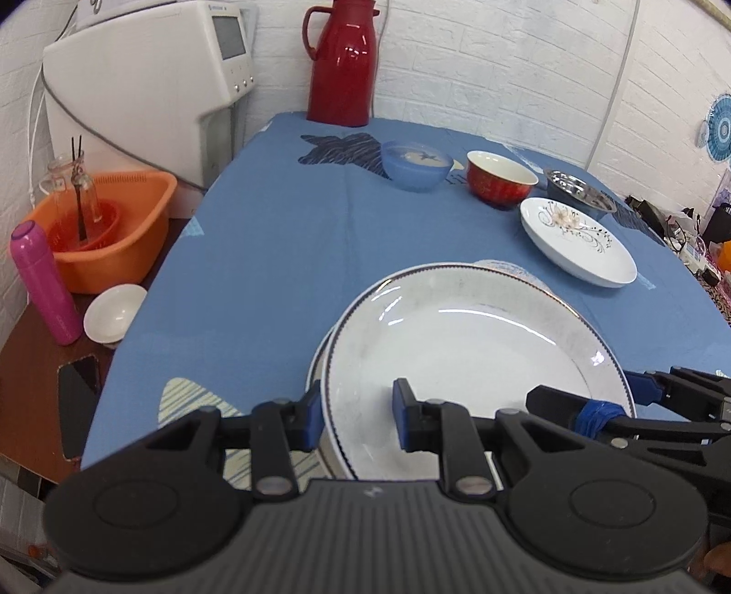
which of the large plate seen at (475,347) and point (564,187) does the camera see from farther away point (564,187)
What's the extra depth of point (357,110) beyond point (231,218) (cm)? ~30.7 cm
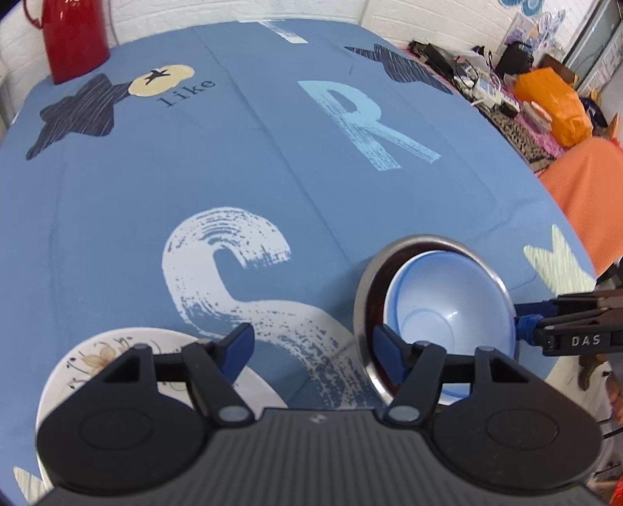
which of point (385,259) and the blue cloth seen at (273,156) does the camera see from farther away the blue cloth seen at (273,156)
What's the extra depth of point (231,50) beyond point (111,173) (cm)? ~17.0 cm
